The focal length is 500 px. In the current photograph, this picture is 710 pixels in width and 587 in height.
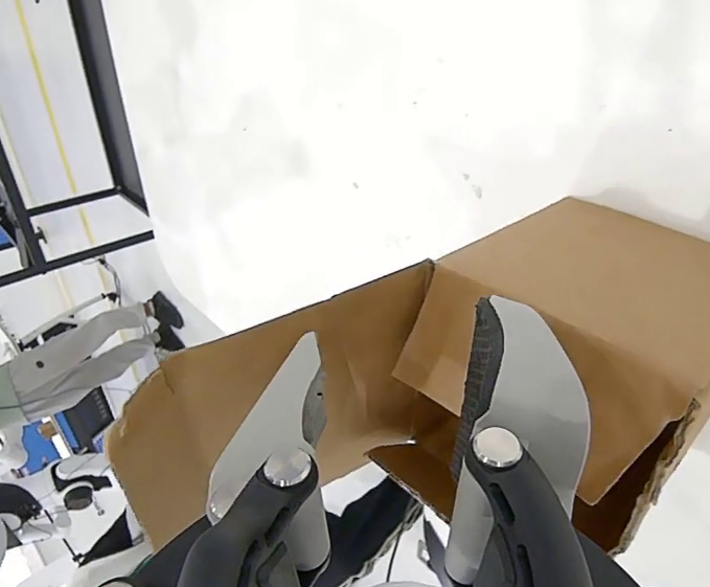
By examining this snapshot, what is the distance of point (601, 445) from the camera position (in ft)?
0.360

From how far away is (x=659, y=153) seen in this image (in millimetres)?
165

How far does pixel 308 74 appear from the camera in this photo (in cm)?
29.5

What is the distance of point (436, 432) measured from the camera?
6.73 inches

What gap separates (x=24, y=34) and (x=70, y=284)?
1.479 metres

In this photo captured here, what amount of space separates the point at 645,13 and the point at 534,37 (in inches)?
1.64

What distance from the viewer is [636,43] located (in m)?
0.159

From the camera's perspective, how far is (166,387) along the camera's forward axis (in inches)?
4.94

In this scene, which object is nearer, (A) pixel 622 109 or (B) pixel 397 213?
(A) pixel 622 109

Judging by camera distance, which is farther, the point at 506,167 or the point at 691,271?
the point at 506,167

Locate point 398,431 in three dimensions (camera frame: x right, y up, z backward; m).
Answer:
(0.012, -0.049, -0.170)

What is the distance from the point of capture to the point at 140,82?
463 mm

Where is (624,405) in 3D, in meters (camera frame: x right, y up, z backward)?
(0.061, -0.027, -0.109)

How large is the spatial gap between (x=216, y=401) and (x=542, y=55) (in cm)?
16.6

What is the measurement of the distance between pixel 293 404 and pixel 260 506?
0.084 feet

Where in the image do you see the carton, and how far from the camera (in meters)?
[657,315], 0.123 meters

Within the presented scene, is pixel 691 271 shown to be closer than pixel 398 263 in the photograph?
Yes

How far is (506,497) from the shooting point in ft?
0.243
